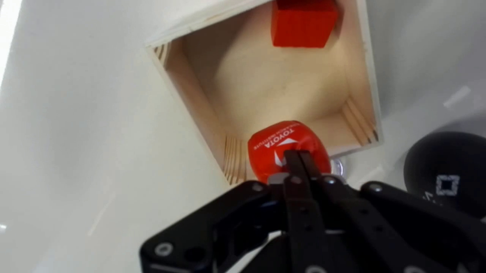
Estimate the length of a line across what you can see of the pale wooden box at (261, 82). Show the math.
Real size ≈ 12.9 cm
Endpoints: (181, 105), (372, 53)
Size in pixels = √((372 - 181)² + (105 - 53)²) = 198 px
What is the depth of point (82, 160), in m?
0.30
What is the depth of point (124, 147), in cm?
28.7
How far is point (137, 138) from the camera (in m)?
0.28
